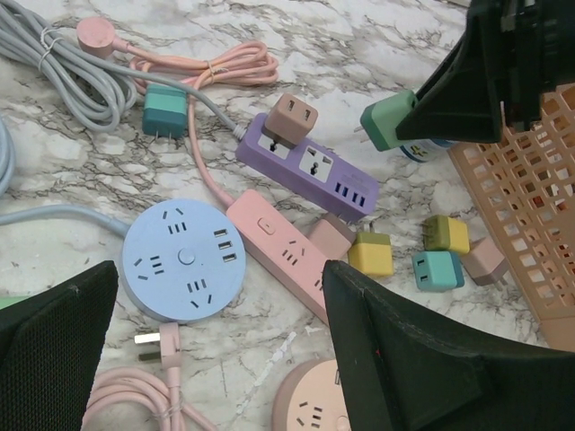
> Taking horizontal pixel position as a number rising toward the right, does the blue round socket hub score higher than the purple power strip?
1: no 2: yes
1
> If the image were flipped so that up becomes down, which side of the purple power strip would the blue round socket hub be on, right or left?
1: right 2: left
2
